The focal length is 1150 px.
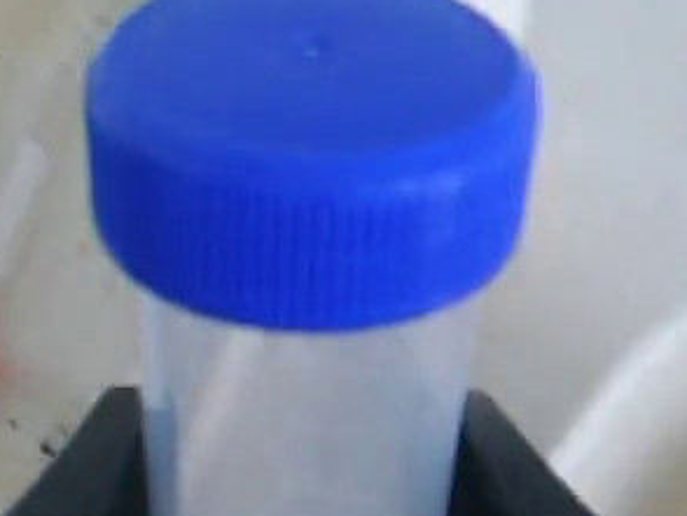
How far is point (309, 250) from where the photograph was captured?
2.86 inches

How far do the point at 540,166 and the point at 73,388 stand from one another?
159 mm

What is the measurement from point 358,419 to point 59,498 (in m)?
0.024

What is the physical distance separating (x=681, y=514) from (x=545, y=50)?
145mm

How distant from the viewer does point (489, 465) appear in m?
0.096

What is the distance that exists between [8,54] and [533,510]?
12.72 inches

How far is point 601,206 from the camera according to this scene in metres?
0.344

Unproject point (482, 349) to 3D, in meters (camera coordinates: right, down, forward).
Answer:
(0.040, 0.026, 0.339)

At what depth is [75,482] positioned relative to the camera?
91 millimetres

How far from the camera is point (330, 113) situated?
0.247 feet

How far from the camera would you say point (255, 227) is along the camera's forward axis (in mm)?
72

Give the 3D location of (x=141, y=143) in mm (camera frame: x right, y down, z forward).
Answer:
(-13, -7, 72)

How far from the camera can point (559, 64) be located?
36.2 cm

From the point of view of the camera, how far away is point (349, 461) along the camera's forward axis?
0.303ft

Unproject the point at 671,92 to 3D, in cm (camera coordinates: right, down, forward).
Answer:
(9.9, -5.1, 35.1)

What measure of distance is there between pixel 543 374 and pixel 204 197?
27.2 centimetres

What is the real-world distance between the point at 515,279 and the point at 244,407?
0.261 metres

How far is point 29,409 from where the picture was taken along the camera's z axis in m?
0.357
